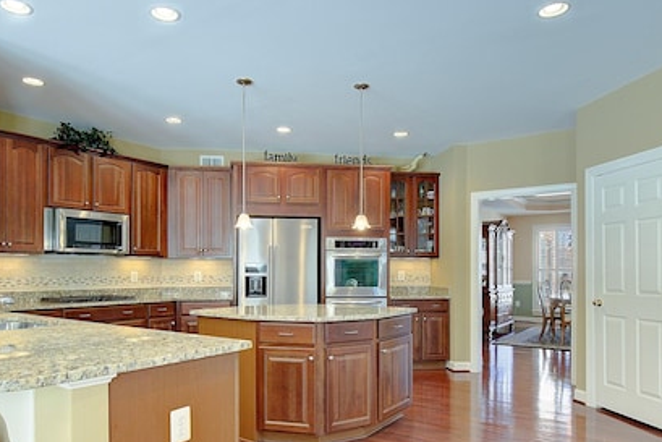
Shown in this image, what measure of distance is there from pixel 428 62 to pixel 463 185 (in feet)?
8.39

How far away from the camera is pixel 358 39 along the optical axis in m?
3.16

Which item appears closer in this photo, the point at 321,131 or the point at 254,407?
the point at 254,407

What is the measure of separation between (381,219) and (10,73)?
379cm

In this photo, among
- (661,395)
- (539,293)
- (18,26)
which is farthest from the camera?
(539,293)

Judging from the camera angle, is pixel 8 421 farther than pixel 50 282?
No

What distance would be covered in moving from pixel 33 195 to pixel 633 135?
4920 mm

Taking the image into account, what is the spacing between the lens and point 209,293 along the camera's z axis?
17.7ft

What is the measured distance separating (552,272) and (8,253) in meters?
10.0

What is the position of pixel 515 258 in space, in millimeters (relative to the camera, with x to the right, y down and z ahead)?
(4061, 867, 11226)

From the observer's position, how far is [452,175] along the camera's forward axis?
5948 mm

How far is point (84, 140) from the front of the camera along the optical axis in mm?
4572

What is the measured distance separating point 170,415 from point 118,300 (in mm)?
3352

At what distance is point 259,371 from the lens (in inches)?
124

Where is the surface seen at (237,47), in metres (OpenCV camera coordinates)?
(-0.61, -1.10, 3.23)

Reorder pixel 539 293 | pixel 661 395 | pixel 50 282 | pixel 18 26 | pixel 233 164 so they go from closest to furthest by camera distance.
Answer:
pixel 18 26, pixel 661 395, pixel 50 282, pixel 233 164, pixel 539 293

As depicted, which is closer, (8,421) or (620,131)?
(8,421)

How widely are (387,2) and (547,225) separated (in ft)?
30.6

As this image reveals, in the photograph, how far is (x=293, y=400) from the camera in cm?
311

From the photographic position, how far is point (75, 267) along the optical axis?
4.82 metres

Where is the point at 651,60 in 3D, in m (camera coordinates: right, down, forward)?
(2.18, -1.08, 3.66)

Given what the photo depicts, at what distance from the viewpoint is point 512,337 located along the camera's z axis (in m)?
8.63

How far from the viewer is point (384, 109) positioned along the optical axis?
4.53 meters
